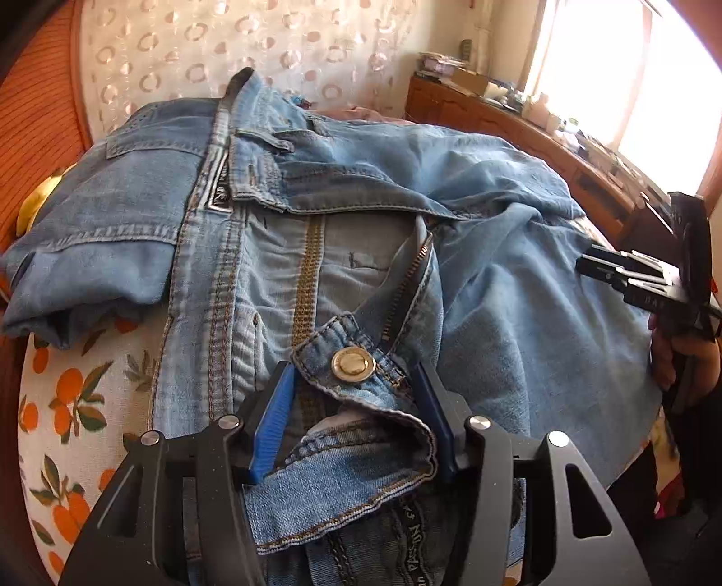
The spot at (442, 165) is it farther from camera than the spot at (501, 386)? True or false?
True

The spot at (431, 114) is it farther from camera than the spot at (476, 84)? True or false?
True

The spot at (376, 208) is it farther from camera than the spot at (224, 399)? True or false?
True

